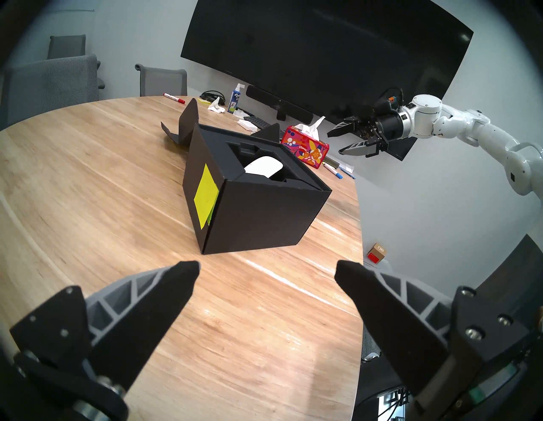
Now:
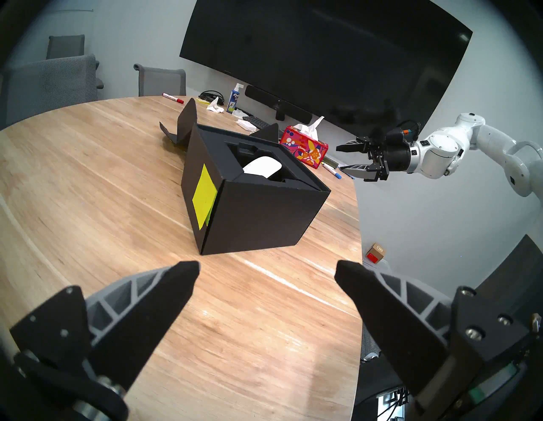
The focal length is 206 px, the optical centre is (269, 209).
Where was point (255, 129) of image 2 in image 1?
[257, 129]
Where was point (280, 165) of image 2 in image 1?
[281, 164]
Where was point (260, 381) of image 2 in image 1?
[261, 380]
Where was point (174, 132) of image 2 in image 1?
[175, 132]
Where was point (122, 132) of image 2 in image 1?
[124, 132]
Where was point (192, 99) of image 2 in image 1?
[193, 100]
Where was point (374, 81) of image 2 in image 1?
[375, 81]
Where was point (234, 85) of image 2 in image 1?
[235, 85]
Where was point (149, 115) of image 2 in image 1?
[150, 115]
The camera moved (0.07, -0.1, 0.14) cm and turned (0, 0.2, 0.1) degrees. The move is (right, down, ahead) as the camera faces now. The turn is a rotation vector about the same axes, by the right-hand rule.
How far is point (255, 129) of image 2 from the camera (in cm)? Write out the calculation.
Match in image 1: (257, 129)
Lens distortion: small
With the camera's turn undone = (257, 129) rotated by (0, -0.2, -0.1) degrees = (256, 129)
Disparity in x = 256 - 255 = 1 px, too small to triangulate
Depth by eye ≈ 114.5 cm
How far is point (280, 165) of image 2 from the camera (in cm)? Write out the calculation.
Match in image 1: (281, 164)
Lens distortion: small
With the camera's turn undone = (281, 164) rotated by (0, -0.2, -0.1) degrees = (280, 164)
Disparity in y = 164 - 165 = -1 px, too small to triangulate
Depth by eye ≈ 43.8 cm
